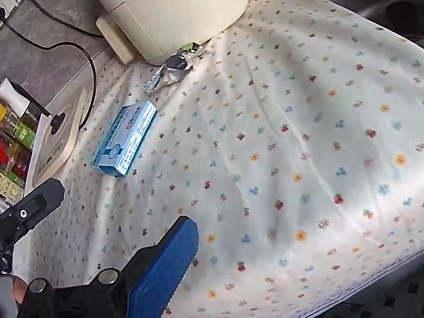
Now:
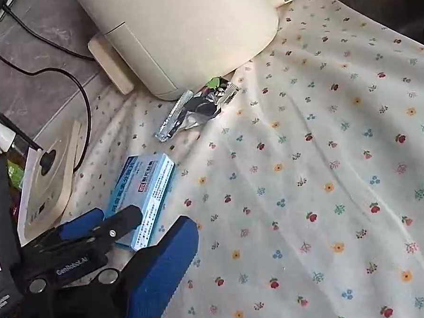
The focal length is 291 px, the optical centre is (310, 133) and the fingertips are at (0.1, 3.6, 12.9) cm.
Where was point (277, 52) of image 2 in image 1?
[243, 25]
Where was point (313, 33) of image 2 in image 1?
[272, 9]
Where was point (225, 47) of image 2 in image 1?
[204, 23]
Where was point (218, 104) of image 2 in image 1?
[188, 61]
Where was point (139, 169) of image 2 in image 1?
[129, 113]
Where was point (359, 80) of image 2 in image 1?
[293, 40]
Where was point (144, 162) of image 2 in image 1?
[133, 108]
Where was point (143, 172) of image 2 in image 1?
[131, 115]
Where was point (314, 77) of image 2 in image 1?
[264, 41]
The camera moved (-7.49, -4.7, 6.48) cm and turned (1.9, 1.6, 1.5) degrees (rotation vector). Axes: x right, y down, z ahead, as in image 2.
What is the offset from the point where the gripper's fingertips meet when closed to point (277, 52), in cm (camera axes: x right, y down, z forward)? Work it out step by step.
Match in image 1: (243, 25)
Lens distortion: too large to triangulate
Estimated depth: about 34.1 cm
Right of the camera: about -4.1 cm
Down from the camera: about -9.8 cm
From the fingertips = (right, down, depth) - fingertips = (-4.1, -9.8, 34.1) - (0.1, 3.6, 12.9) = (-4.2, -13.4, 21.2) cm
If I closed now, would that point be between the fingertips? no
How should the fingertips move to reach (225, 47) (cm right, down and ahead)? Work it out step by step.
Match in image 1: (204, 23)
Lens distortion: too large to triangulate
Estimated depth: about 31.4 cm
Right of the camera: about -9.8 cm
Down from the camera: about -9.9 cm
From the fingertips = (right, down, depth) - fingertips = (-9.8, -9.9, 31.4) - (0.1, 3.6, 12.9) = (-9.9, -13.5, 18.5) cm
If I closed now, would that point be between the fingertips? no
